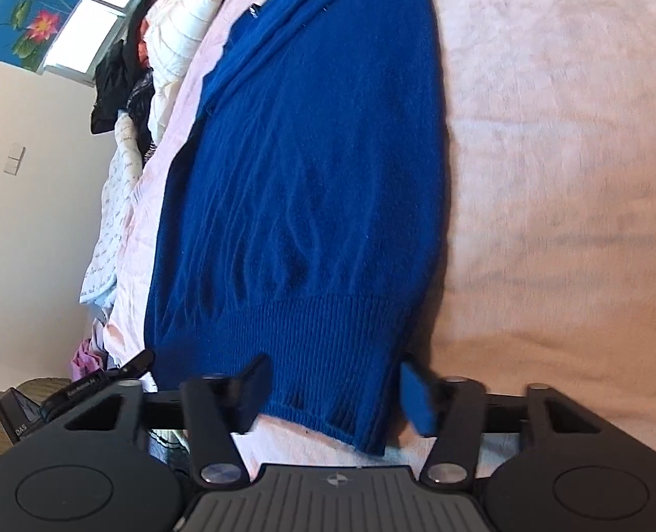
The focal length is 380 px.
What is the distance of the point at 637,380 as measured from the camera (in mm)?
83

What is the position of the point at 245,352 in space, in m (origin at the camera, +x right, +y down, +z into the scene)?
(-0.056, 0.058, 0.250)

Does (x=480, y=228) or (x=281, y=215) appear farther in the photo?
(x=281, y=215)

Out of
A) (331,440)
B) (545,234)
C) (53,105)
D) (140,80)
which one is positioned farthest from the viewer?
(53,105)

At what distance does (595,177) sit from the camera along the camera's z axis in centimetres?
10.8

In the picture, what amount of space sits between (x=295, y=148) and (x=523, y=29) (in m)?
0.18

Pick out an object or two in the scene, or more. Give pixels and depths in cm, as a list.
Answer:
- pink blanket [572,158]: 11.7 cm
- sweater [319,158]: 24.2 cm

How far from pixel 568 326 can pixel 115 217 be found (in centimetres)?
117.9

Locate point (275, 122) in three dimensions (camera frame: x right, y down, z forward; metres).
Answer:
(-0.046, -0.125, 0.314)

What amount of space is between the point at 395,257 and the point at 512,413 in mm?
99

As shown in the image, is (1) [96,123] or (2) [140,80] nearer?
(2) [140,80]

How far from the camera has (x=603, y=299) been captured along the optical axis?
99 mm

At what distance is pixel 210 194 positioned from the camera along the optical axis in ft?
1.28

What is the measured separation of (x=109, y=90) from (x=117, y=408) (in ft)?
4.64

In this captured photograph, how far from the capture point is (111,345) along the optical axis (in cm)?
63.0

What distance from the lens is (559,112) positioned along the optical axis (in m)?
0.12

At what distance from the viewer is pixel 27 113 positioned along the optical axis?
159.0 centimetres

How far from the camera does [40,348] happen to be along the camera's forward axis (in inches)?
71.30
